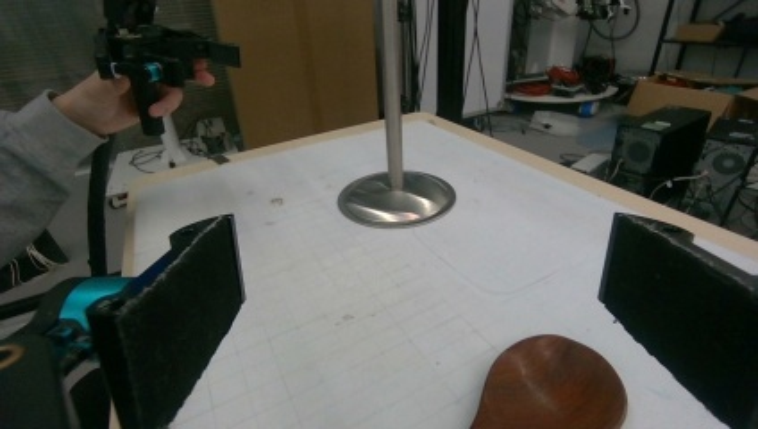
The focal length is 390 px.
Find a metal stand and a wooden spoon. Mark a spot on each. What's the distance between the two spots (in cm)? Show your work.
Metal stand: pixel (399, 199), depth ≈ 47.7 cm
Wooden spoon: pixel (553, 386), depth ≈ 23.8 cm
Difference across the image ≈ 14.9 cm
Depth difference = 47.7 − 23.8 = 23.9 cm
Distance = √(difference across the image² + depth difference²) = √(14.9² + 23.9²) = 28.2 cm
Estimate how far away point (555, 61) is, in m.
2.741
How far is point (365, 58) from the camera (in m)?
2.003
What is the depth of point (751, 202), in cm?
154.0
